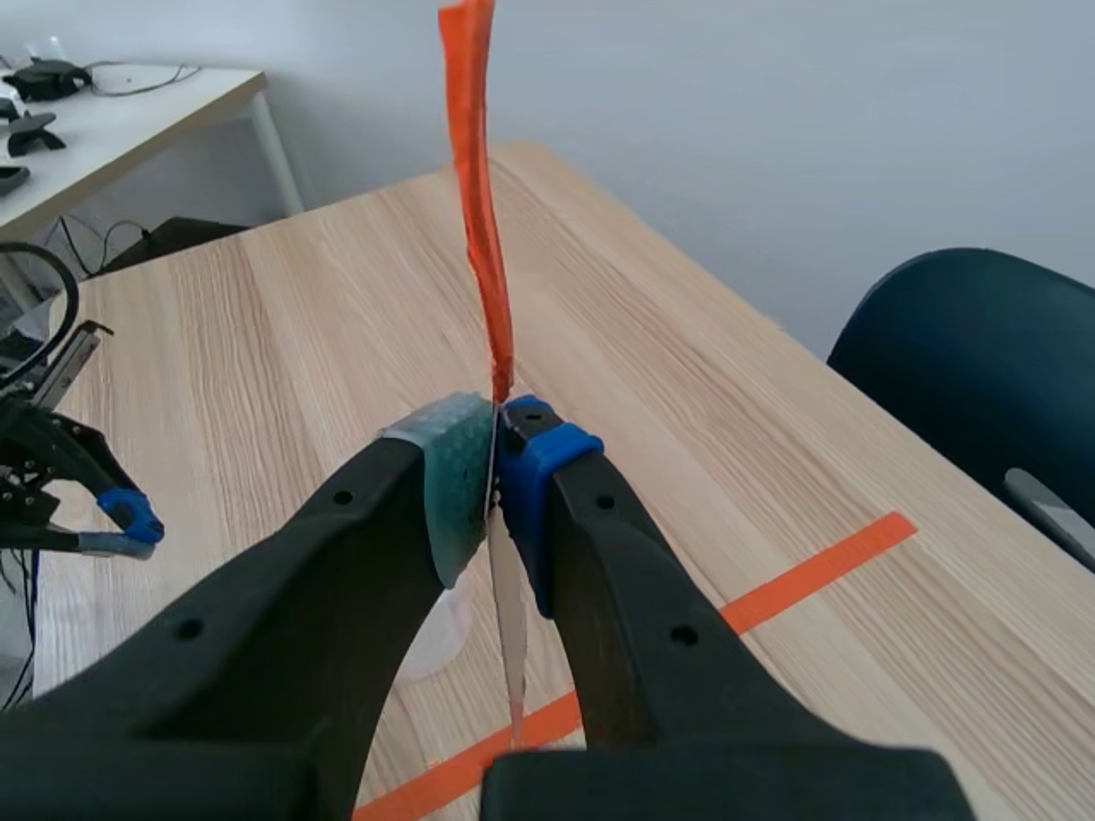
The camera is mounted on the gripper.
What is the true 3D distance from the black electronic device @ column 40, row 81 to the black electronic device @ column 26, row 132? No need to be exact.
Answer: 24 cm
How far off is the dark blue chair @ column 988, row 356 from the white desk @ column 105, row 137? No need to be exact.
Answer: 123 cm
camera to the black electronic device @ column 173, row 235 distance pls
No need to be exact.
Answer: 131 cm
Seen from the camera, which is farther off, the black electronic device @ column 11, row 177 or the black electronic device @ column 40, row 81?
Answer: the black electronic device @ column 40, row 81
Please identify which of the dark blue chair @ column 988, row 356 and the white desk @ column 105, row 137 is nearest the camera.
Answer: the dark blue chair
